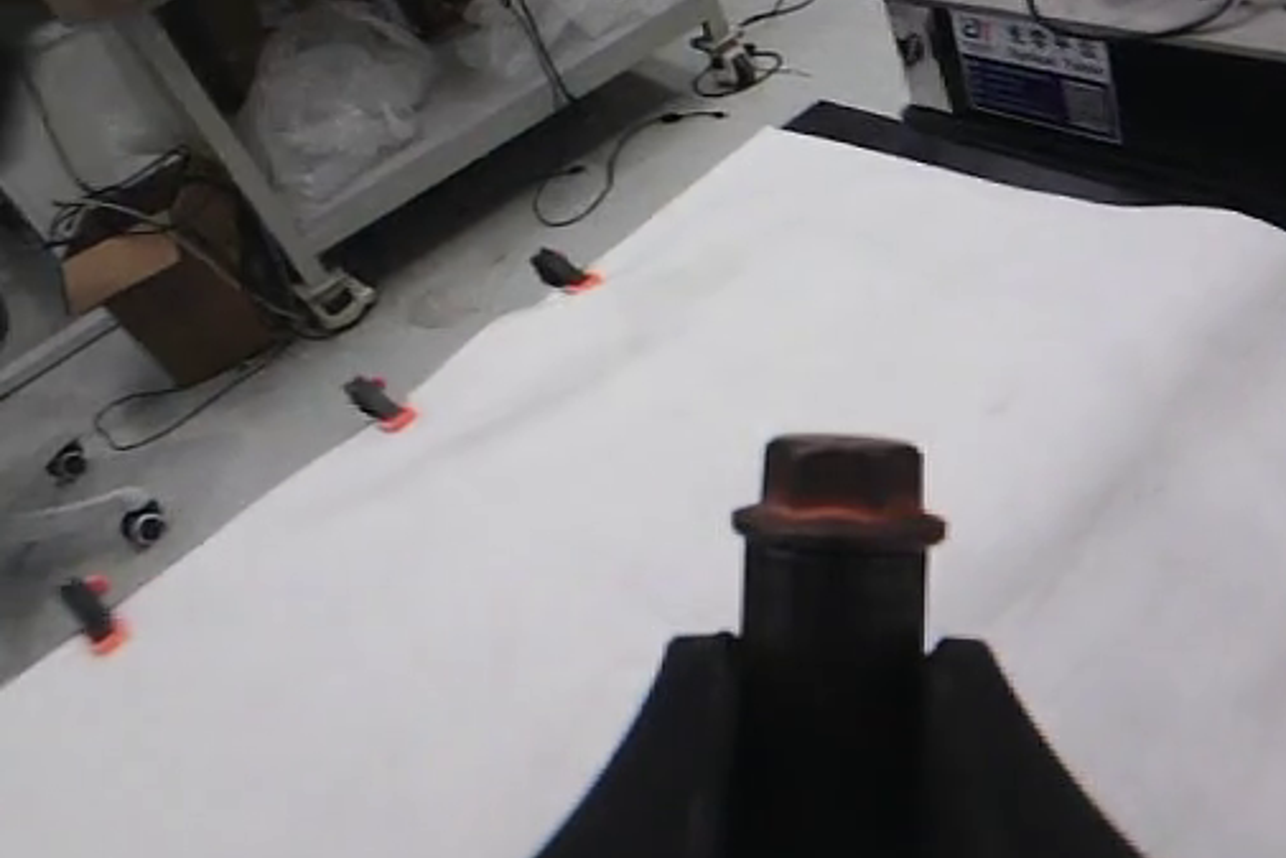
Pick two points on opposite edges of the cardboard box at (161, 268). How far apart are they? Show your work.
True size ≈ 37.0 cm
Edge pixels: (127, 192), (209, 376)
Apparent size = √((209 - 127)² + (376 - 192)²) = 201 px
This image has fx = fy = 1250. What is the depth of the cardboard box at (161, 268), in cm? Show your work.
Depth = focal length · true size / apparent size = 1250 · 37.0 / 201 = 230.1 cm
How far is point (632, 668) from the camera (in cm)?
49.6
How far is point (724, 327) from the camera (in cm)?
65.7
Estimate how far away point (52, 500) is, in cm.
228.8
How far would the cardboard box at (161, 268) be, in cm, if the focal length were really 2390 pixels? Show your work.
Depth = focal length · true size / apparent size = 2390 · 37.0 / 201 = 440.0 cm
